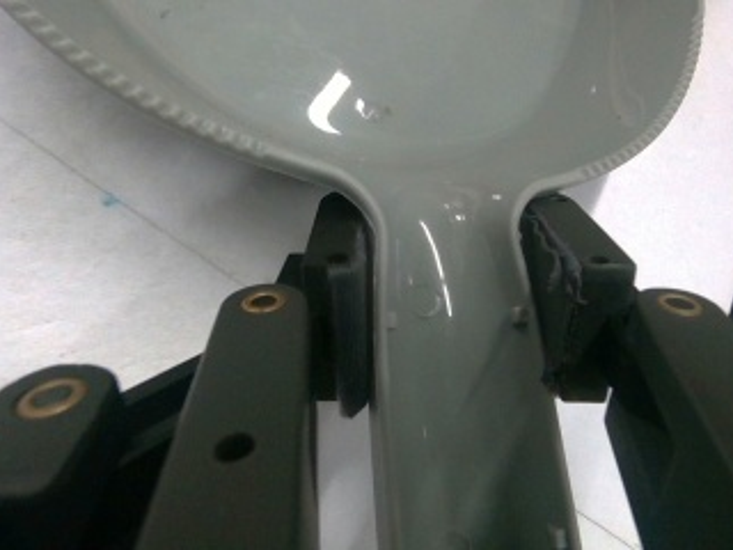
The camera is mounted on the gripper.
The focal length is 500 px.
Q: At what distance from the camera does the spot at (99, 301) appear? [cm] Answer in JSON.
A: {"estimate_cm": 10.6}
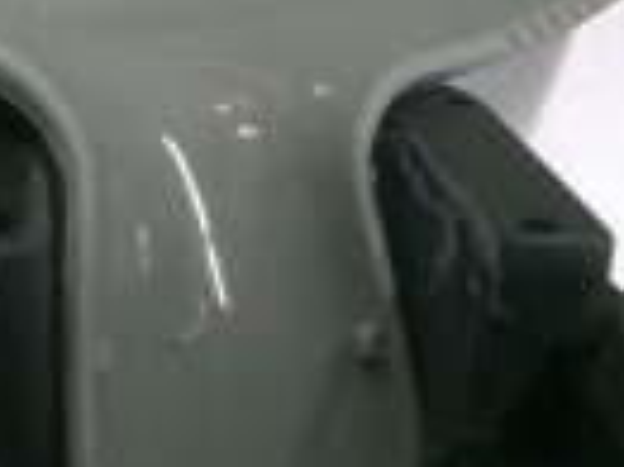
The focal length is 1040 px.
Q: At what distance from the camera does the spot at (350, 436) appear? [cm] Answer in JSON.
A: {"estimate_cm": 8.6}
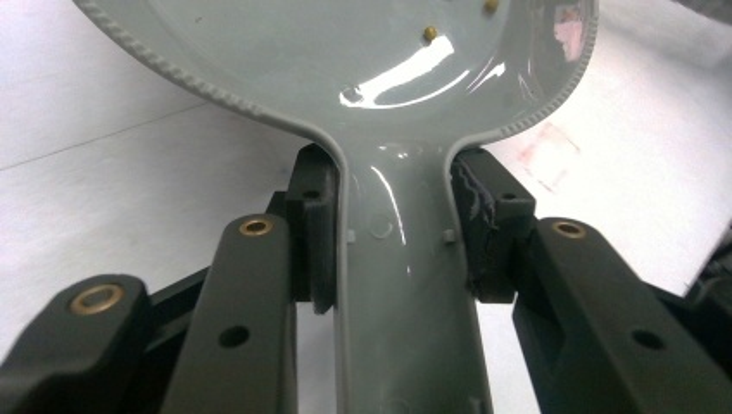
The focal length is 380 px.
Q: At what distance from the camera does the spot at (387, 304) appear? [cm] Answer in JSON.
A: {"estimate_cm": 8.0}
